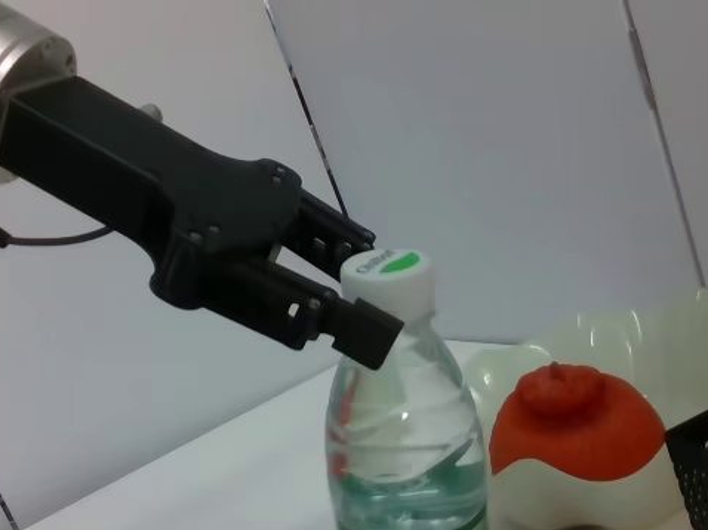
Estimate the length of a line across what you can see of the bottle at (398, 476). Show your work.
True span ≈ 6.0 cm
Edge pixels: (329, 482), (484, 470)
Span in pixels = √((484 − 329)² + (482 − 470)²) = 155 px
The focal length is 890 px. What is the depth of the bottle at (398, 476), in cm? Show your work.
Depth = focal length × true span ÷ span in pixels = 890 × 6.0 ÷ 155 = 34.5 cm
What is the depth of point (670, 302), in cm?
54.1
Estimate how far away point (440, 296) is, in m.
0.824
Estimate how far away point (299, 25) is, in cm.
81.1
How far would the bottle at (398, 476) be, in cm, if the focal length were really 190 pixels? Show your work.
Depth = focal length × true span ÷ span in pixels = 190 × 6.0 ÷ 155 = 7.4 cm
